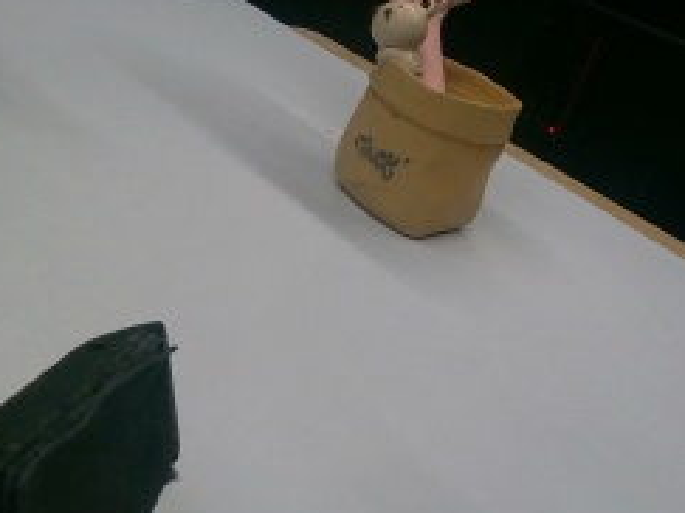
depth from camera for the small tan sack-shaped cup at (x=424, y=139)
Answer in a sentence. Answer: The depth of the small tan sack-shaped cup at (x=424, y=139) is 11.6 inches.
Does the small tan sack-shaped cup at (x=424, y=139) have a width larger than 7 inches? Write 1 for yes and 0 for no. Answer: 0
